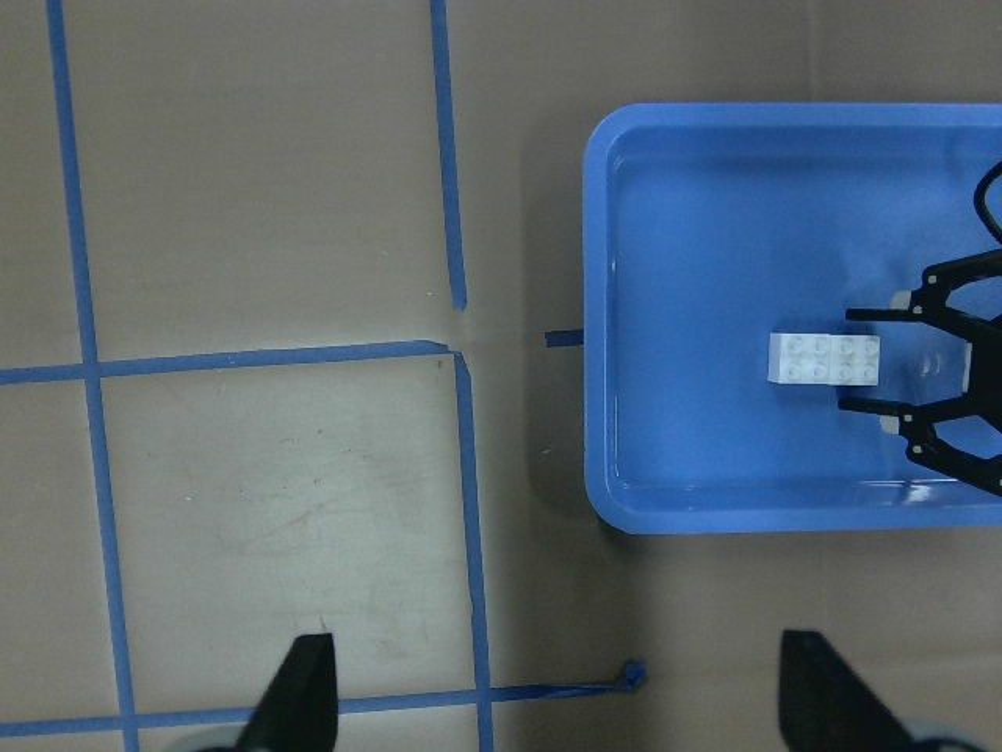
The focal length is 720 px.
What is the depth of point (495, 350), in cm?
48.1
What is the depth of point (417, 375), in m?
0.48
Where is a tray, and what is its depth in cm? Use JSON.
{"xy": [705, 204], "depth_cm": 47.5}
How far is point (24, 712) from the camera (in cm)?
49.1
